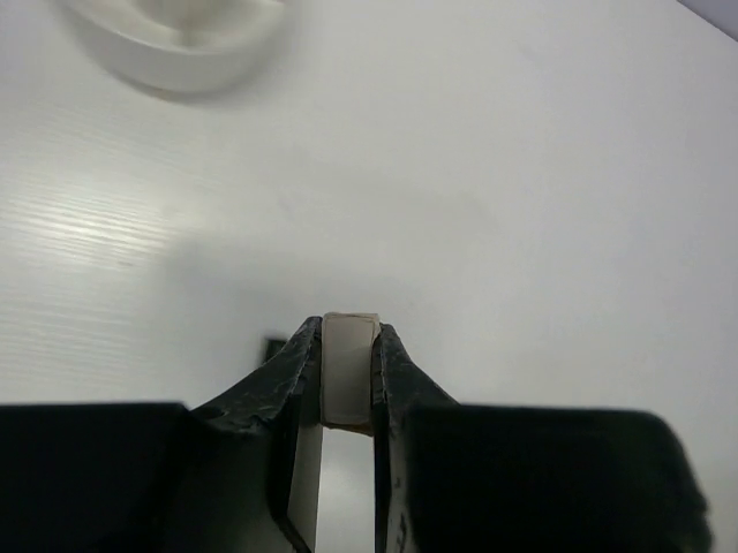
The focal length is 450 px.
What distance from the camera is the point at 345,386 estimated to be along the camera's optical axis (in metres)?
0.122

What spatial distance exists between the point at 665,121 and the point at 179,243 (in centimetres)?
56.2

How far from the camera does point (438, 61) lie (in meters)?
0.417

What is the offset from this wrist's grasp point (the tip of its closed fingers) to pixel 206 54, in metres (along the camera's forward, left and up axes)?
(0.136, 0.097, 0.161)

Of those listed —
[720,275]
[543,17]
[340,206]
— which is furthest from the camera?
[720,275]

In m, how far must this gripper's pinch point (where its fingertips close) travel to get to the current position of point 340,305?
0.241

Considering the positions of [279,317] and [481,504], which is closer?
[481,504]

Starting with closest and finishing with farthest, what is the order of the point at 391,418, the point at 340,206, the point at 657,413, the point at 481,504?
1. the point at 481,504
2. the point at 391,418
3. the point at 340,206
4. the point at 657,413

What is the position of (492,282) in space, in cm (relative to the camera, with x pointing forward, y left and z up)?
(45.0, -12.3, -0.2)

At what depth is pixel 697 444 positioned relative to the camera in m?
0.586

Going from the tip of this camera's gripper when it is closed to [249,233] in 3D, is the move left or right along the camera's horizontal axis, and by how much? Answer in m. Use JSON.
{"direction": "left", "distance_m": 0.088}

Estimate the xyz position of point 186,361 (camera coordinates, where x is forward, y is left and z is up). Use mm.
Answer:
(344, 139, -61)

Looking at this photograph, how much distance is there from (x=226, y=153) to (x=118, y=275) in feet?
0.396

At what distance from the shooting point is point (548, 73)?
0.467 meters

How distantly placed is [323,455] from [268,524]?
342 millimetres

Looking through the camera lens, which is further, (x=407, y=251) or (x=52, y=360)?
(x=407, y=251)

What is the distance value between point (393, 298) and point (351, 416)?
0.291 meters

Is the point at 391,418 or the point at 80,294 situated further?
the point at 80,294

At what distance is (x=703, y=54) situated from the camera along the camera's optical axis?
56.1 centimetres

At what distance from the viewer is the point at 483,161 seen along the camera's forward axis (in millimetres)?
440

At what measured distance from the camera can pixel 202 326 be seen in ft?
1.140

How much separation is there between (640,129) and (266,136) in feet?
1.425

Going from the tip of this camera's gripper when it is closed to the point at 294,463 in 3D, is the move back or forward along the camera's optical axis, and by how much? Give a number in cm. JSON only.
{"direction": "back", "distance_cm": 7.3}

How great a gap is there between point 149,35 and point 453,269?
301 millimetres

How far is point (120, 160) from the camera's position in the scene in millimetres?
321

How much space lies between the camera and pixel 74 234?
0.312m

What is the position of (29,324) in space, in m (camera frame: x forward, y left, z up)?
(0.304, 0.231, -0.030)
